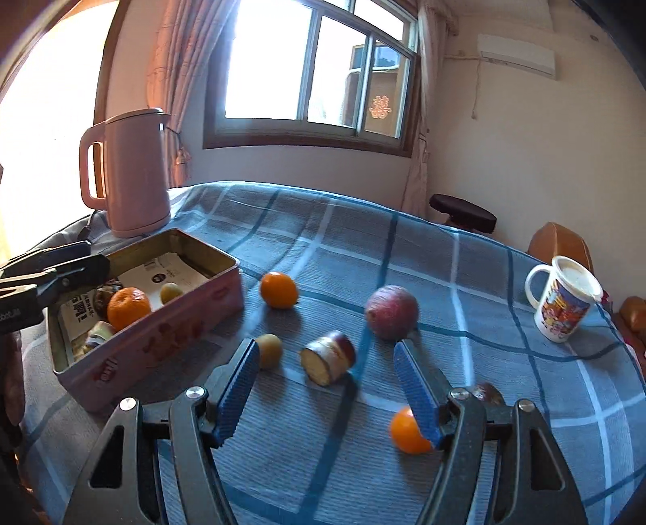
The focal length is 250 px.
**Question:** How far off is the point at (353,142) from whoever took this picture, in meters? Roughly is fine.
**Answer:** approx. 1.57 m

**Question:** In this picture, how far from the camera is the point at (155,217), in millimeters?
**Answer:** approx. 373 mm

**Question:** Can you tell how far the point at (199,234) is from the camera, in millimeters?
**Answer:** approx. 368 mm

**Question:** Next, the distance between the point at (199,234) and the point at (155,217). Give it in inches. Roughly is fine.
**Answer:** approx. 5 in

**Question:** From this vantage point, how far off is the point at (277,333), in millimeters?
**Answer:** approx. 222 mm

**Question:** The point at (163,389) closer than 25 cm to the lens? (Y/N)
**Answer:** Y

